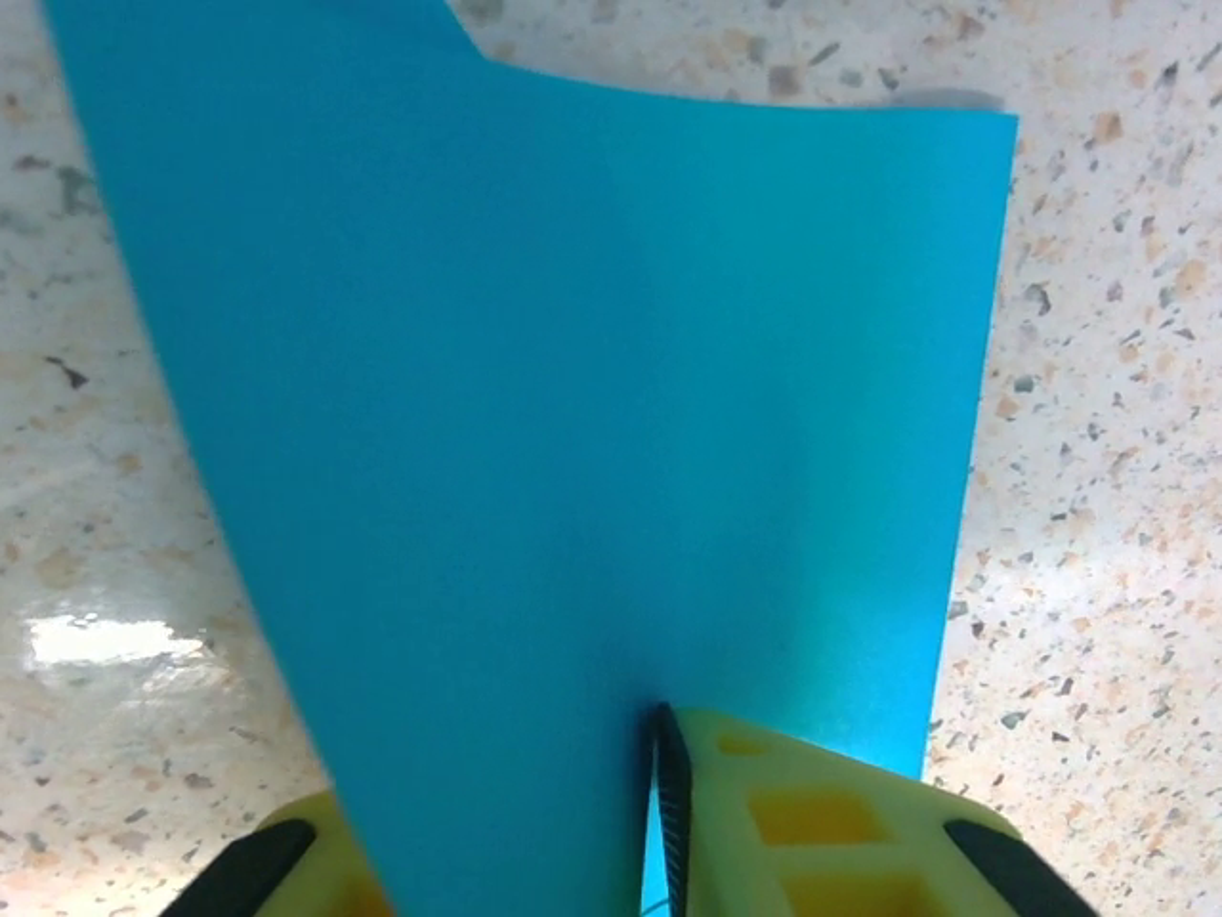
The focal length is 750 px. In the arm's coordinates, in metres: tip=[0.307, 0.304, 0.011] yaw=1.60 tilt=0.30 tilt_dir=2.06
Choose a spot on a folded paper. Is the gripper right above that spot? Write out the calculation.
Folded paper: at (573, 383)
Where the gripper would land: (624, 744)
Error right in the image: about -0.006 m
Error up in the image: about 0.046 m
Image right, in the arm's axes = (cos(yaw), sin(yaw)) = (cos(1.60), sin(1.60)) = (-0.029, 1.000)
Image up, in the arm's axes = (-sin(yaw), cos(yaw)) = (-1.000, -0.029)
Move = error right * image right + error up * image up = -0.006 * (-0.029, 1.000) + 0.046 * (-1.000, -0.029) = (-0.046, -0.007) m
Target = tip + move = (0.307, 0.304) + (-0.046, -0.007) = (0.261, 0.297) m
Length of the move = sqrt((-0.046)^2 + (-0.007)^2) = 0.047 m
Lined up (within 0.02 m)? 0.047 >= 0.02, so no
